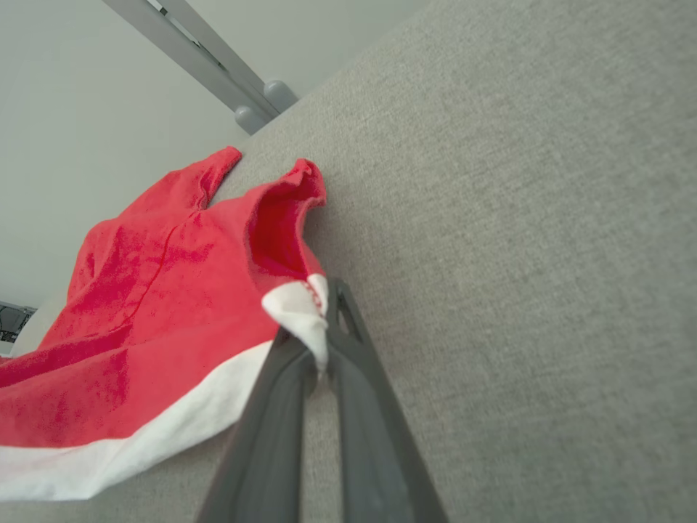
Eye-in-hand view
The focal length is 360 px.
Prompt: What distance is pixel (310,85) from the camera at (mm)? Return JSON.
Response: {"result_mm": 590}

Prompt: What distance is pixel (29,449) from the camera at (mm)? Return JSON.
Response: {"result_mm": 180}

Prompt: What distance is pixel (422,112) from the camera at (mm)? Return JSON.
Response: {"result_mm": 192}

